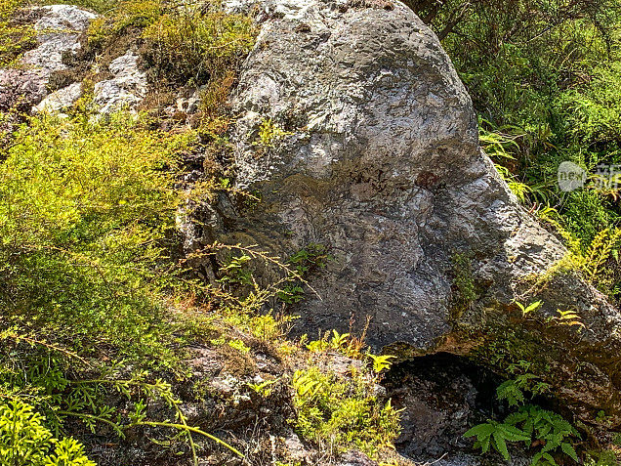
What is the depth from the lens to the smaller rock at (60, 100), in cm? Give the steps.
Opposite edges: (37, 112), (81, 82)
Actual size across the line of sight ≈ 37.6 cm
Apparent size = √((81 − 37)² + (112 − 82)²) = 53 px
Focal length ≈ 570 px
Distance = focal length × actual size / apparent size = 570 × 37.6 / 53 = 404.4 cm
